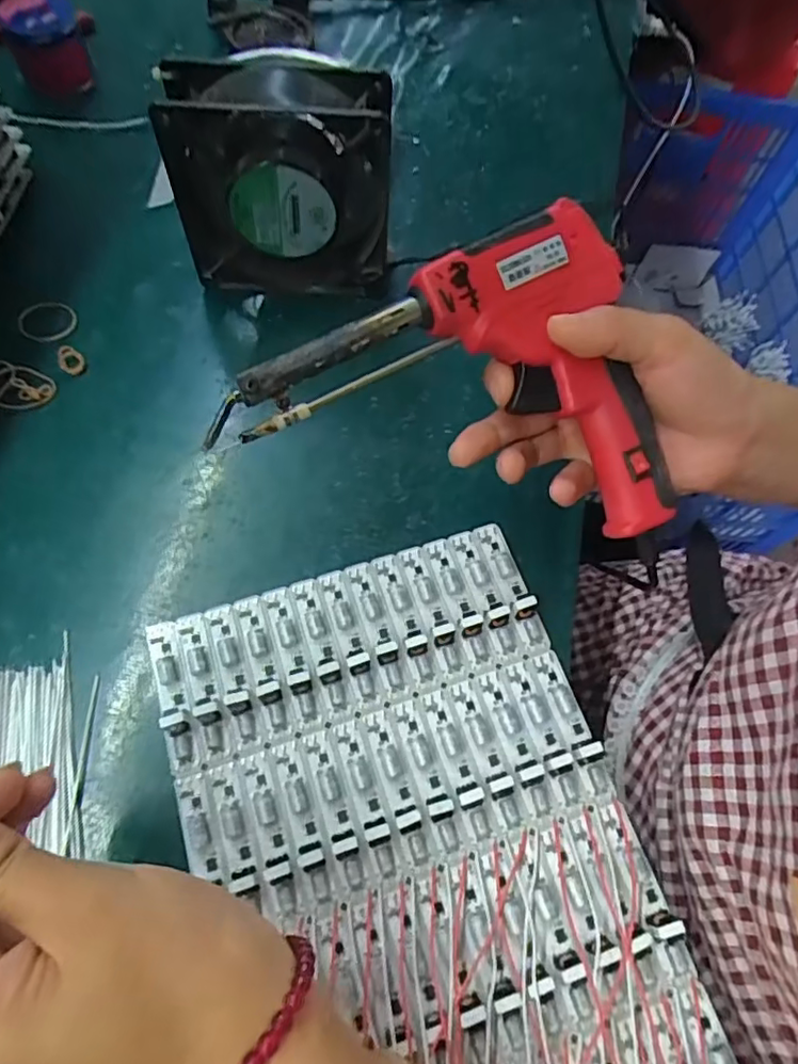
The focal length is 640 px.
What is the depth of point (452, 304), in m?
0.248
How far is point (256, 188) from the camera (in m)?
0.351
